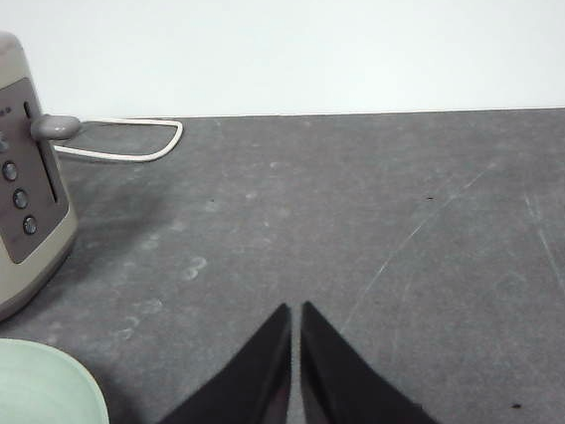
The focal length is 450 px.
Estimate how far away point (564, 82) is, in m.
0.67
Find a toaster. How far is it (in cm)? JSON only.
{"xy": [21, 217], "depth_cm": 31.2}
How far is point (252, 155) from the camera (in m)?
0.58
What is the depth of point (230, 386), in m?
0.08
